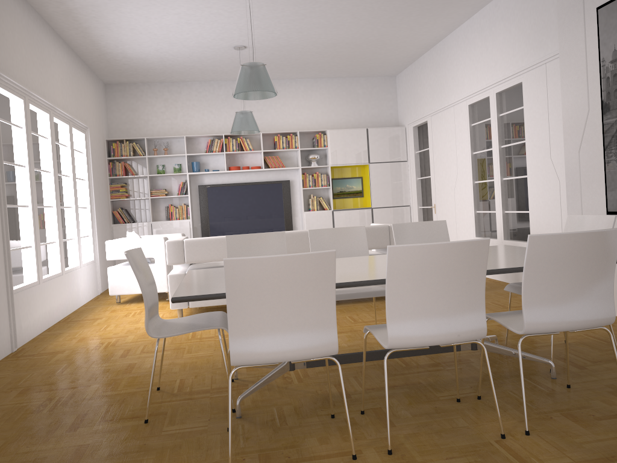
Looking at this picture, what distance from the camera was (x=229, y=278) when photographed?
222cm

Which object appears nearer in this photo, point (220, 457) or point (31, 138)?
point (220, 457)

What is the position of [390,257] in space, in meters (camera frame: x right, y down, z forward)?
(0.36, 0.16, 2.32)

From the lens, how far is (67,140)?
700 centimetres

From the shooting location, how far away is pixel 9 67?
5.09 meters

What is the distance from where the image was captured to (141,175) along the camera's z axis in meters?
9.50

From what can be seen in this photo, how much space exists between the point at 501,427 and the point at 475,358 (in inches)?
49.3

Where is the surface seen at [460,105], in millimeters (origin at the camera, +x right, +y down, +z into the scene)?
(2175, -1652, 7669)

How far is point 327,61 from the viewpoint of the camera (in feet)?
29.3

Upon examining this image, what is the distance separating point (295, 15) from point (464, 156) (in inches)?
120

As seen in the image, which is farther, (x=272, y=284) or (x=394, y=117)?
(x=394, y=117)

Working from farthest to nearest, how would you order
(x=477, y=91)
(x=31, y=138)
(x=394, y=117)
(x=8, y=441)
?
(x=394, y=117), (x=477, y=91), (x=31, y=138), (x=8, y=441)

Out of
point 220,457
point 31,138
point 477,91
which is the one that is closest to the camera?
point 220,457

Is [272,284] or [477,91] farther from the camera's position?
[477,91]

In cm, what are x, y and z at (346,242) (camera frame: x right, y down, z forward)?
(31, 18, 434)

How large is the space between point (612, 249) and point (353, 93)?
26.6ft

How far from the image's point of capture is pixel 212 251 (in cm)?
566

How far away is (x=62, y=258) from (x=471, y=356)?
4836mm

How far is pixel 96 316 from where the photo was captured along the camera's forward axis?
20.4 ft

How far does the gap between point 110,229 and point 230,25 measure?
4.20 metres

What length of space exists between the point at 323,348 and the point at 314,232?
2.05 meters

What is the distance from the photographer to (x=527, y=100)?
6.00 m

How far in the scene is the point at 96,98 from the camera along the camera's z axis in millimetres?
8665
